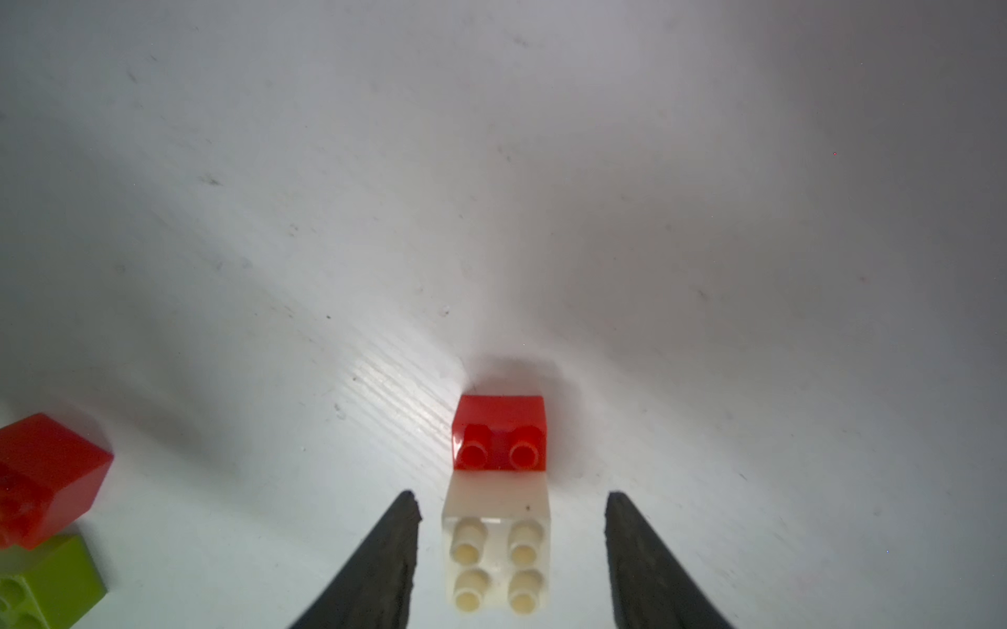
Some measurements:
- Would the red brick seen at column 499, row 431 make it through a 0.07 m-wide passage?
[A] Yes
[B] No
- A
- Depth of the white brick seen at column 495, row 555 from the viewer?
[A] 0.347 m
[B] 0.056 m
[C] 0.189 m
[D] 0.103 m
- D
